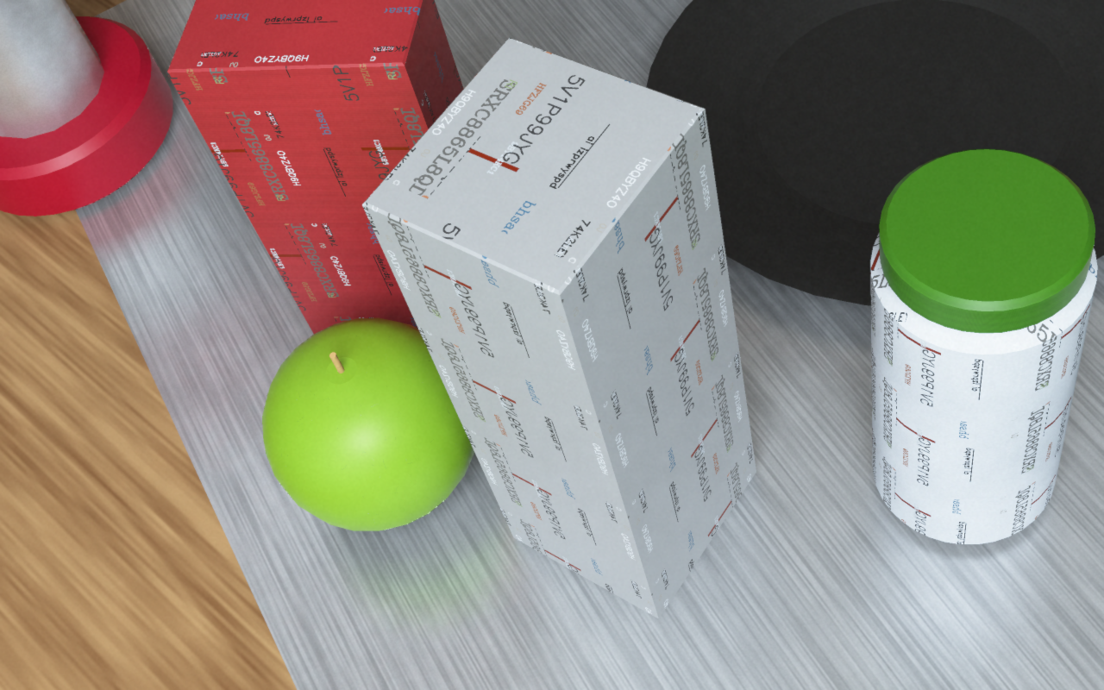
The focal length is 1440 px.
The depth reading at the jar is 41.9 cm.
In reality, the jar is 6.4 cm wide.
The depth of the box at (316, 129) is 50.1 cm.
